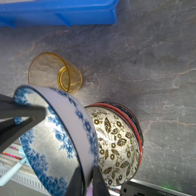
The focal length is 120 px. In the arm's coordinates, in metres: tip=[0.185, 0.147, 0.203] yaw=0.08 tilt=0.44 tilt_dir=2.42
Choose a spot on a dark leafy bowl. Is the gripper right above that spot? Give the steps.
Dark leafy bowl: pixel (116, 141)
Spot straight below the gripper: (106, 128)
Offset right in the picture ≈ 0.017 m
Offset up in the picture ≈ -0.019 m
Picture right, in the arm's axes = (cos(yaw), sin(yaw)) = (cos(0.08), sin(0.08)) = (0.997, 0.080)
Picture up, in the arm's axes = (-sin(yaw), cos(yaw)) = (-0.080, 0.997)
Move = offset right × picture right + offset up × picture up = 0.017 × (0.997, 0.080) + (-0.019) × (-0.080, 0.997) = (0.018, -0.018) m
Target = tip + move = (0.185, 0.147) + (0.018, -0.018) = (0.203, 0.129) m
Distance to move = √(0.018² + (-0.018)²) = 0.025 m
Lined up (within 0.02 m)? 0.025 ≥ 0.02, so no
